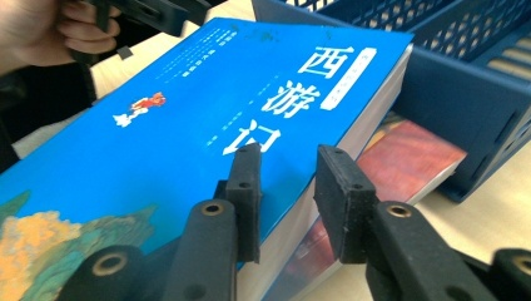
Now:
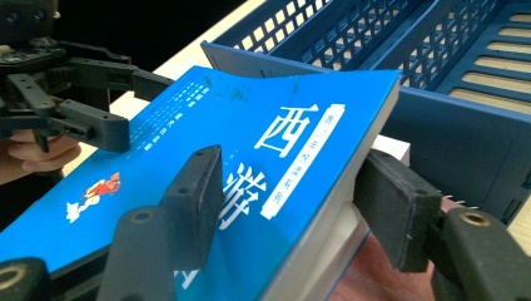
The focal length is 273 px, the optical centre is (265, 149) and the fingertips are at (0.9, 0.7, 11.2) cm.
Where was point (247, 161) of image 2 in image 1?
[294, 79]
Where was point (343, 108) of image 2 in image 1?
[375, 51]
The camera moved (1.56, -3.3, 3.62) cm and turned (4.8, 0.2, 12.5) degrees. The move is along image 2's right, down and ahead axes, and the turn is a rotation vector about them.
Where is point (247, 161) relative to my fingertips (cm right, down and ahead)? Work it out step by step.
In image 1: (294, 79)
Lens distortion: small
With the camera's turn undone = (294, 79) rotated by (-4.8, -0.2, -12.5) degrees = (279, 98)
Shift in y = 98 - 161 = -63 px
Pixels from centre = 98 - 149 = -51 px
Depth = (focal length · move down - pixels from centre · move ahead) / shift = (273 · (-3.3) - (-51) · 3.62) / (-63) = (-900.9 - (-184.62)) / (-63) = -716.28 / (-63) = 11.4 cm
Right of the camera = (x - centre x) · depth / focal length = (247 - 265) · 11.4 / 273 = -0.8 cm
Down from the camera = (y - centre y) · depth / focal length = (161 - 149) · 11.4 / 273 = 0.5 cm
Offset = (right, down, depth) - fingertips = (-0.8, 0.5, 11.4) - (0.9, 0.7, 11.2) = (-1.7, -0.2, 0.2) cm
Is that point where the fingertips would close? yes
